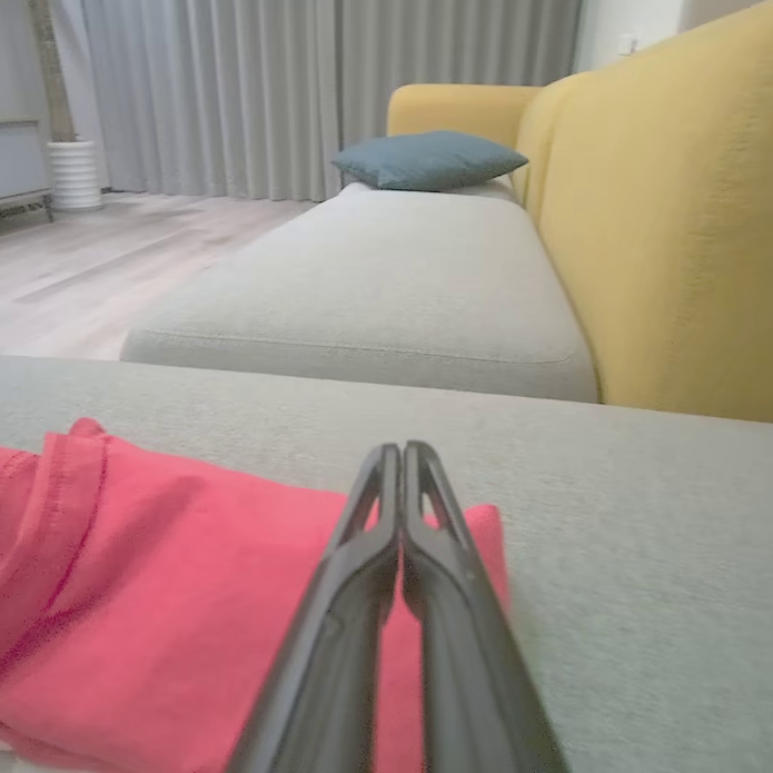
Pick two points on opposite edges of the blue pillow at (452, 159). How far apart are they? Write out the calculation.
Physical size ≈ 53.2 cm
Edge pixels: (342, 171), (517, 152)
Size in pixels = sqrt((517 - 342)^2 + (171 - 152)^2) = 176 px
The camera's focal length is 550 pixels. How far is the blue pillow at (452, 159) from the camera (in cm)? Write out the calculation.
Depth = focal length * physical size / size in pixels = 550 * 53.2 / 176 = 166.2 cm
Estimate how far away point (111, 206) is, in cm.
328.9
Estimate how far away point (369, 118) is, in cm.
337.6
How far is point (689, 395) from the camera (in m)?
0.507
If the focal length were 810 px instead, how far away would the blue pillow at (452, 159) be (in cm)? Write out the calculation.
Depth = focal length * physical size / size in pixels = 810 * 53.2 / 176 = 244.8 cm
